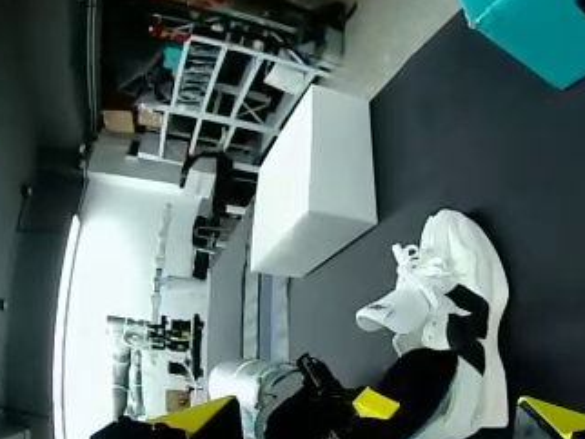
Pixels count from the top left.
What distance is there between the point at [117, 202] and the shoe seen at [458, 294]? 502cm
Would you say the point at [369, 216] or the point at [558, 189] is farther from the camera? the point at [369, 216]
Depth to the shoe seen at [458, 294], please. 39cm
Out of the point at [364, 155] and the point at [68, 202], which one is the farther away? the point at [68, 202]
